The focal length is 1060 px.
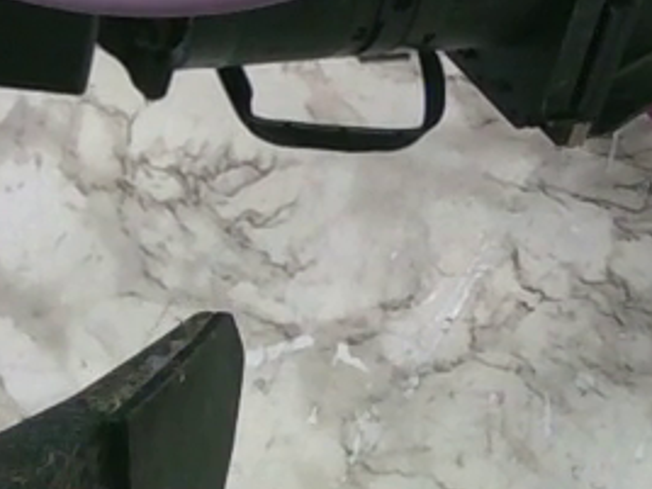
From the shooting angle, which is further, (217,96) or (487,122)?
(217,96)

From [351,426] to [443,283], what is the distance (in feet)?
0.211

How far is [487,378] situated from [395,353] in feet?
0.134

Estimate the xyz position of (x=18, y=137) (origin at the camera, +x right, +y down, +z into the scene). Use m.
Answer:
(-0.155, -0.056, 0.576)

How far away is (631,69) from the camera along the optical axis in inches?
13.04

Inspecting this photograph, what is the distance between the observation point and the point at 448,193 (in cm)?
42.5

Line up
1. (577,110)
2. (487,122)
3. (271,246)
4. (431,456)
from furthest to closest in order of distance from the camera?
(271,246) → (487,122) → (431,456) → (577,110)

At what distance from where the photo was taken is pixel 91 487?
0.321 feet

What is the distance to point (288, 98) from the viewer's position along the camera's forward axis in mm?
491

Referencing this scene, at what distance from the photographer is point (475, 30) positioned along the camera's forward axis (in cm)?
28.5

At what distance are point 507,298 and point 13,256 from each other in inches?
10.29

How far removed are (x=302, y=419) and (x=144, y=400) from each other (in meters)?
0.310

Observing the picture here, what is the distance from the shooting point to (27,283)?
527 millimetres

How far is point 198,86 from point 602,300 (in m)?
0.241

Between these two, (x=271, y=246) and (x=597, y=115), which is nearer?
(x=597, y=115)

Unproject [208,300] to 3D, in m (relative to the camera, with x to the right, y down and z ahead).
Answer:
(-0.048, 0.023, 0.466)

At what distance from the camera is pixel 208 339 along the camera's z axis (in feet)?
0.443

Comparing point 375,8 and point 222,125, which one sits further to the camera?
point 222,125

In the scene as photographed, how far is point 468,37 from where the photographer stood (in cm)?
28.8

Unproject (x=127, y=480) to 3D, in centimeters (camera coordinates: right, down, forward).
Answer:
(-1.8, 2.2, 10.6)

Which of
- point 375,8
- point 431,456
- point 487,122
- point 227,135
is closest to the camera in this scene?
point 375,8

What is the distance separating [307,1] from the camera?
253 mm

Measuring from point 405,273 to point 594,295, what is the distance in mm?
80
